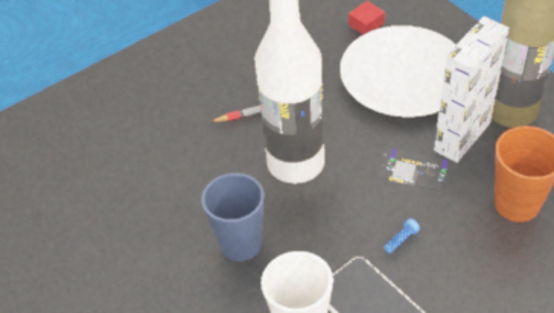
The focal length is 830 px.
How much distance separates the camera from the cup at pixel (x=299, y=290)? Give it in mm.
I'd estimate 936 mm.
How far apart are the bottle at pixel (x=531, y=31) and the box at pixel (x=469, y=87) in real space, point to point? Give it in mm.
Close to 108 mm.
How far does the point at (x=503, y=61) sit from the cup at pixel (x=299, y=290)? Give it in mm.
Around 406 mm.
Find the distance between the bottle at pixel (x=531, y=31) and the camera. Give it in mm.
It's roughly 999 mm from the lens.
Would the point at (x=244, y=240) be farther from the viewpoint than the point at (x=137, y=98)?
No
how far away is the box at pixel (x=469, y=87) from the camera in this shot
Give it in mm.
Maybe 989 mm.
Please determine how far apart the point at (x=64, y=187) and the point at (x=397, y=208) are. Give it in mm.
roughly 432 mm
